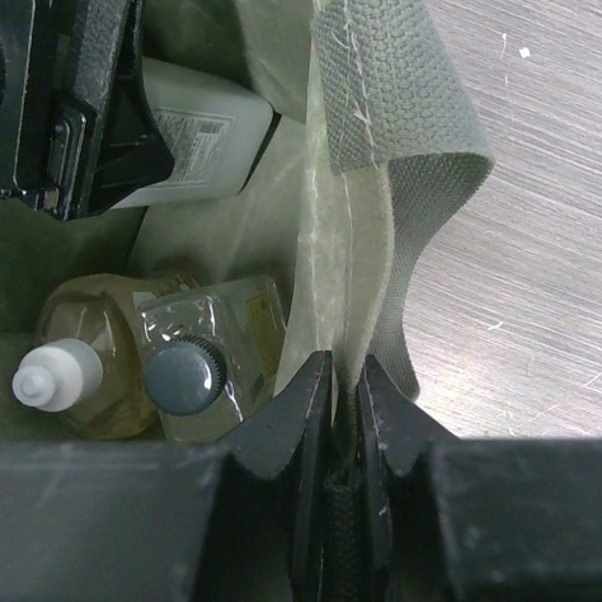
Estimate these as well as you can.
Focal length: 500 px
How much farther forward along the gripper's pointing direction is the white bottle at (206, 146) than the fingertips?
About 17.9 cm.
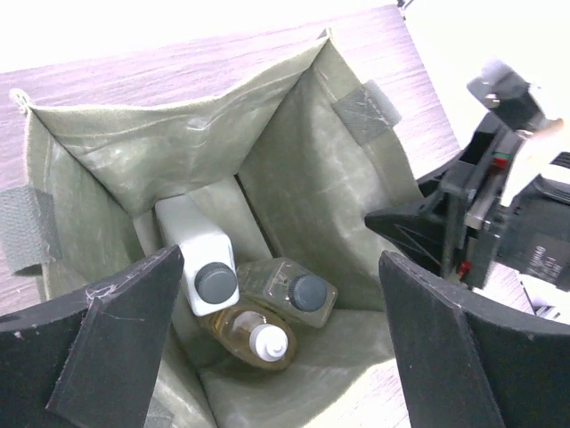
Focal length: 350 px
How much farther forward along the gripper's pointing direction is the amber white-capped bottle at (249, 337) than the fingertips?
About 3.5 cm.
